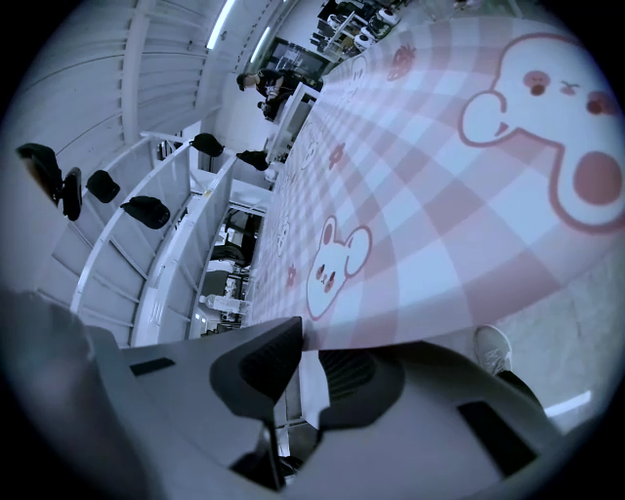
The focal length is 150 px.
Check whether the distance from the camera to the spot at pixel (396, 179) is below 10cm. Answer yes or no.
Yes.
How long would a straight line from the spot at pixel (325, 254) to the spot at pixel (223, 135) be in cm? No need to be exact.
535cm.
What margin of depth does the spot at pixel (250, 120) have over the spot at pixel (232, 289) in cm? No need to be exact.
193cm.
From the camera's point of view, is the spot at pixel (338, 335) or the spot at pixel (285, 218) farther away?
The spot at pixel (285, 218).
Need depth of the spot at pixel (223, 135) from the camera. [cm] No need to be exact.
335cm.
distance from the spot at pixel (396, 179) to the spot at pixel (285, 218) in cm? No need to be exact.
27cm.
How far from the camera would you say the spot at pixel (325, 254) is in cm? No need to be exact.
13cm.
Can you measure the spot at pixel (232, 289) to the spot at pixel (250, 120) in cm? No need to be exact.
449cm.
